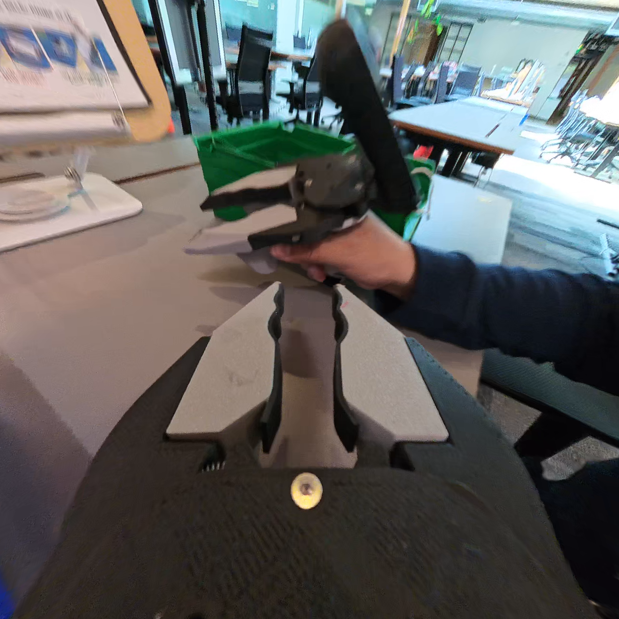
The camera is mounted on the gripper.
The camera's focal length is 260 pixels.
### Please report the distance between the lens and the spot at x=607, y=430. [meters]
approx. 0.307 meters

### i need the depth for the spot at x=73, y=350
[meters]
approx. 0.217 meters

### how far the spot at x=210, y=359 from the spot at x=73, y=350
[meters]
approx. 0.213 meters

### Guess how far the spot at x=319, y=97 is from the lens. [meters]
approx. 3.559 meters

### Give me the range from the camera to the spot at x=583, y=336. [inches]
approx. 10.1 inches

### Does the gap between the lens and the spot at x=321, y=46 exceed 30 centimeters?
no

